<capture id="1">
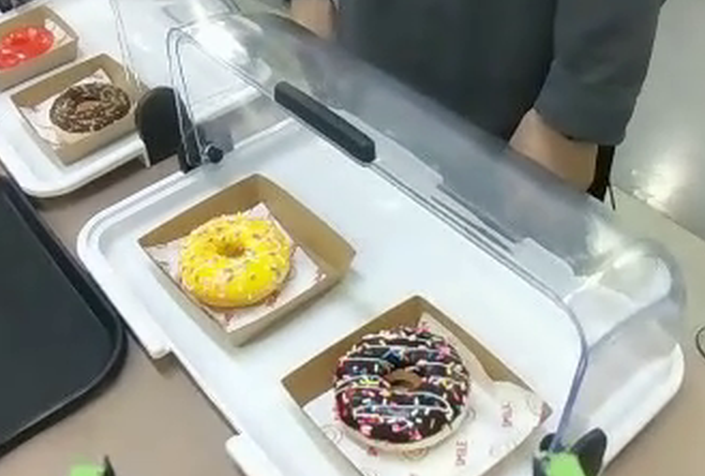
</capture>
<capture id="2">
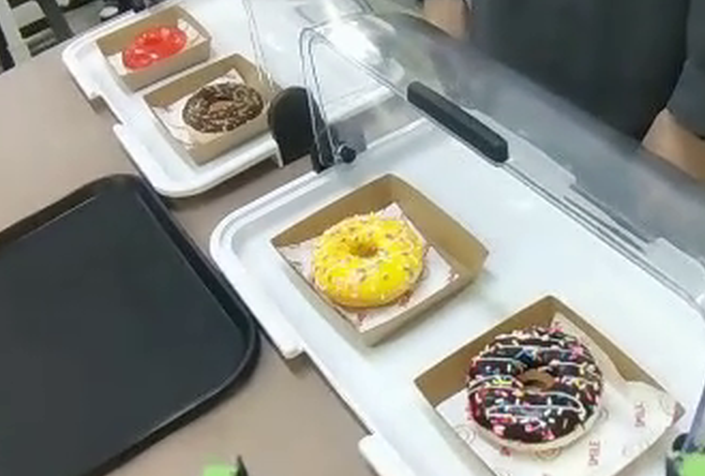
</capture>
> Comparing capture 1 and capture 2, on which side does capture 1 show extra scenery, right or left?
Right
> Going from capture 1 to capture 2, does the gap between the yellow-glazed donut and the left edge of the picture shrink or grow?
Grow
